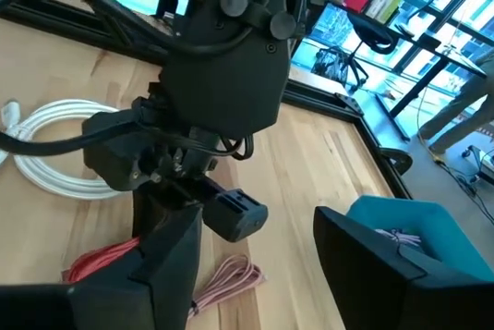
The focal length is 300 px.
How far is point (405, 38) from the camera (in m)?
2.27
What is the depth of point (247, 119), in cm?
16.2
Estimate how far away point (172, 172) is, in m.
0.21
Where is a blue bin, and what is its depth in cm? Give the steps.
Pixel: (422, 217)
Endpoints: (422, 247), (441, 206)
Apparent span = √((441 - 422)² + (247 - 206)²) = 45 px
True span ≈ 7.2 cm
Depth = focal length · true span / apparent span = 300 · 7.2 / 45 = 48.0 cm
